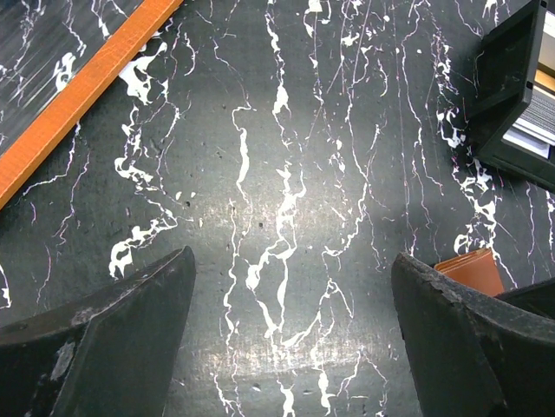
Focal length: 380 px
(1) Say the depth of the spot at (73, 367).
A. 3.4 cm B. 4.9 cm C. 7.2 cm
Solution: C
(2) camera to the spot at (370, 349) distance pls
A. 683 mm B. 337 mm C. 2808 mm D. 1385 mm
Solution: B
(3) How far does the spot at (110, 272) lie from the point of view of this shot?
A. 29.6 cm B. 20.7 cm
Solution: A
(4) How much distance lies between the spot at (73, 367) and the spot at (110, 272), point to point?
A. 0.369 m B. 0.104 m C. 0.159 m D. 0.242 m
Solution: D
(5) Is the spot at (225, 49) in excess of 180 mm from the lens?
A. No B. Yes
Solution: B
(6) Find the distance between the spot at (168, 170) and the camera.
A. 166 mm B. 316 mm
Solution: B
